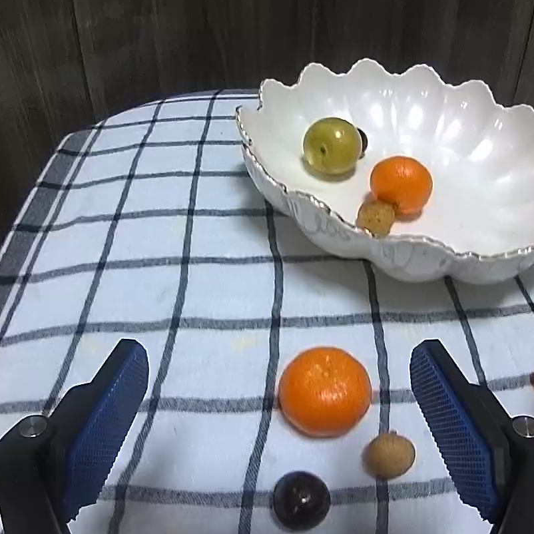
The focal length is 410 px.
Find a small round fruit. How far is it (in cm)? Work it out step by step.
Location: (329, 142)
Opposite edges: (303, 146), (361, 146)
Span in the image = 361 - 303 = 58 px
True span ≈ 4.8 cm
Depth = focal length · true span / span in the image = 410 · 4.8 / 58 = 33.9 cm
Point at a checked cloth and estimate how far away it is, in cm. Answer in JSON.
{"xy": [144, 232], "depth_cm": 29.8}
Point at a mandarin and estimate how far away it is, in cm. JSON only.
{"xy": [325, 389], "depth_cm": 17.6}
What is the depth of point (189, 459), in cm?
17.6
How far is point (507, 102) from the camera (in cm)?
51.7
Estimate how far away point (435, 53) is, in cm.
56.1
